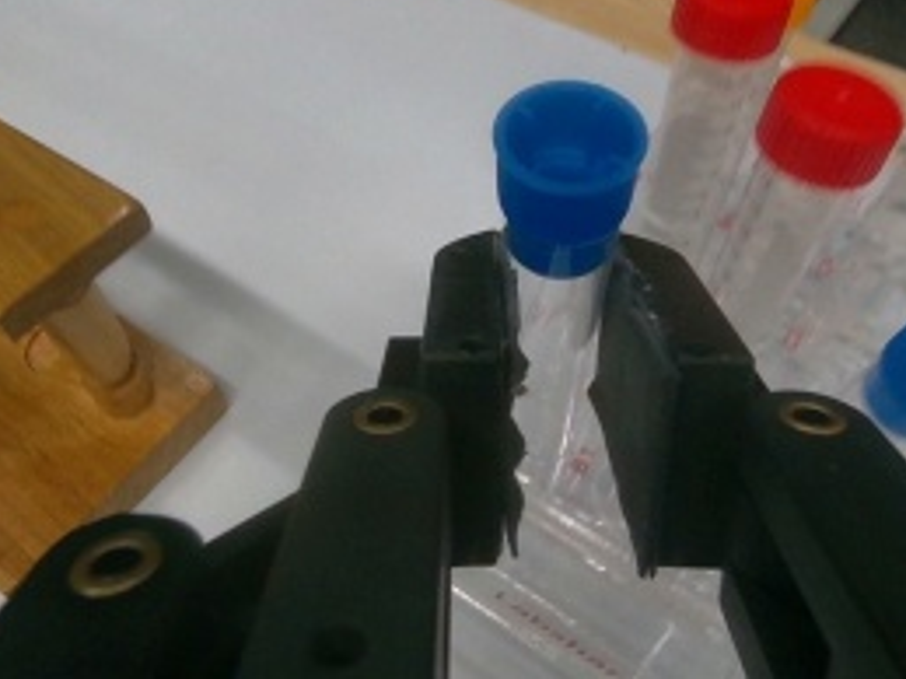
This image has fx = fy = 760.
Seen from the camera, the blue cap at column 568, row 127 lies at a depth of 3 inches.
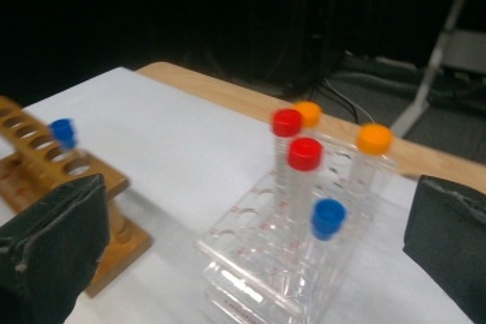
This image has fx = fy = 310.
Seen from the camera, the red cap at column 303, row 157 lies at a depth of 7 inches.
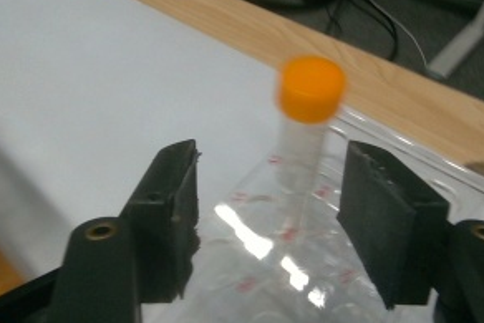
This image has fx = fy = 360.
Seen from the camera, the orange cap at column 312, row 80 lies at a depth of 4 inches.
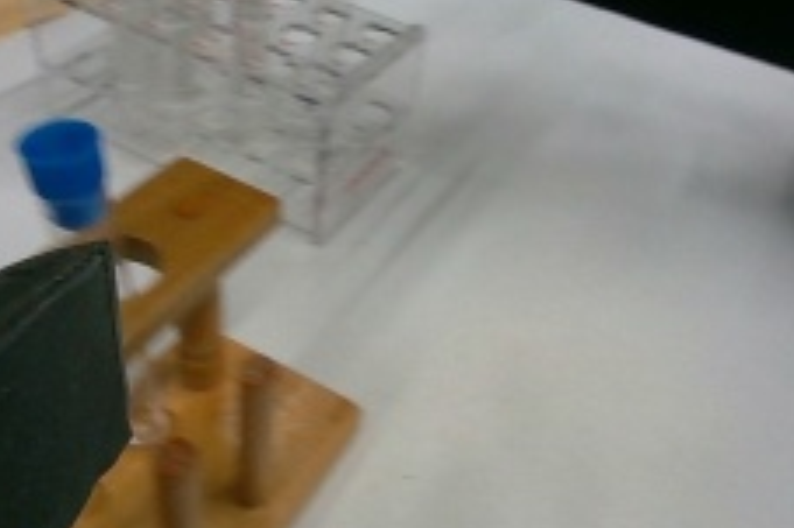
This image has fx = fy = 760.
Seen from the camera, the blue cap at column 57, row 148 lies at a depth of 6 inches.
